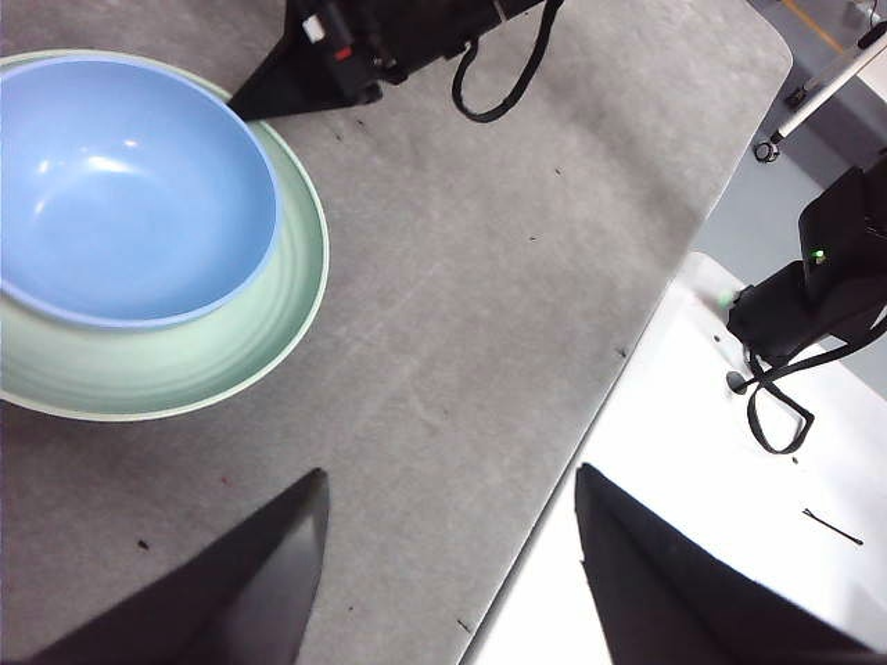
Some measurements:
What's the vertical misalignment between the gripper heading and the blue bowl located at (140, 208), seen in the wrist cam? (Unit: cm) Use signs: + is up.
+1.9
In which direction and by how much should the end effector translate sideways to align with the green plate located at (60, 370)? (Unit: cm) Positive means right.
-16.5
From the wrist camera view, is the blue bowl on the gripper's left side?
Yes
From this vantage point, how far off is the green plate? (Unit: cm)
26.4
Approach-axis distance from fingertips to the blue bowl, please. (Unit: cm)
21.0
